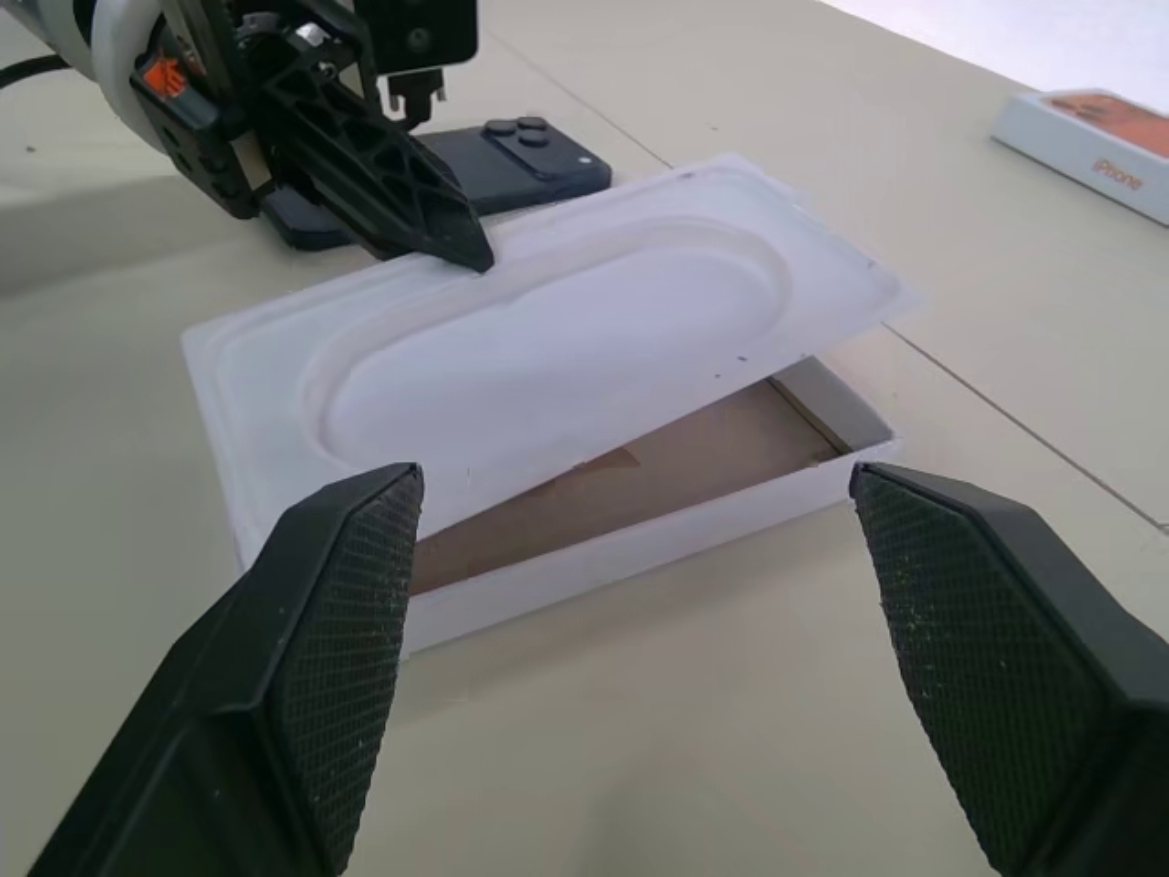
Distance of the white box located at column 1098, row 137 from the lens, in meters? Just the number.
0.413
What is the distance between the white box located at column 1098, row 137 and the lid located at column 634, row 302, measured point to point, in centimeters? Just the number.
38.4
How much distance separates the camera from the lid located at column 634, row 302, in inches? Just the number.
7.8
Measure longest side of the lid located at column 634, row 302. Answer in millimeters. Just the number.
180
